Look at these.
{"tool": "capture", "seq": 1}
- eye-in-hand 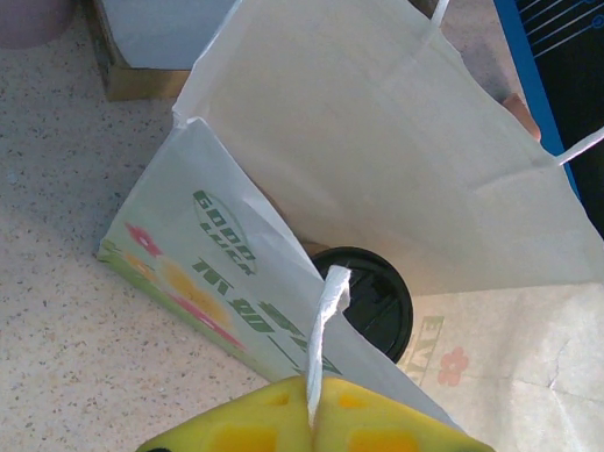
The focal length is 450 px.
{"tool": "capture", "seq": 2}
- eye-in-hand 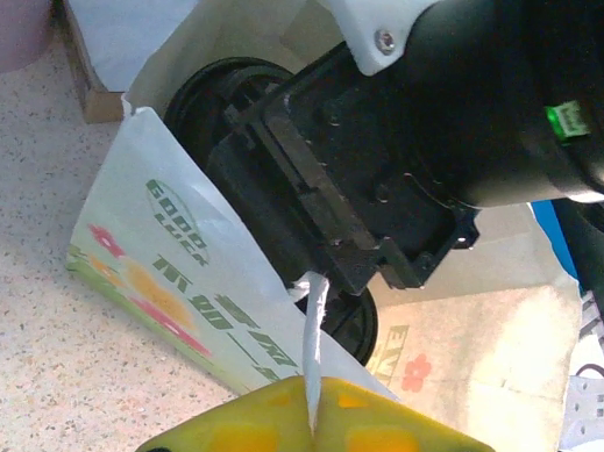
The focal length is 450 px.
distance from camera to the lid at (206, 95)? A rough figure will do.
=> Its depth is about 194mm.
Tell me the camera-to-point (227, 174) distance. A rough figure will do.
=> I'd say 129mm.
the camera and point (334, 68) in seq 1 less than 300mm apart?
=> Yes
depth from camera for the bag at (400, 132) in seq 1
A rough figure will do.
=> 243mm or so.
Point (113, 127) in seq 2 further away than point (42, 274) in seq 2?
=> Yes
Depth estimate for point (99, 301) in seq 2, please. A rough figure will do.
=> 352mm from the camera.
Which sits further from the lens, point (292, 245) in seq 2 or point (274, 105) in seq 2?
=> That's point (292, 245) in seq 2.
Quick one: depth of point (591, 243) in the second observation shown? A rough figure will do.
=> The depth is 676mm.
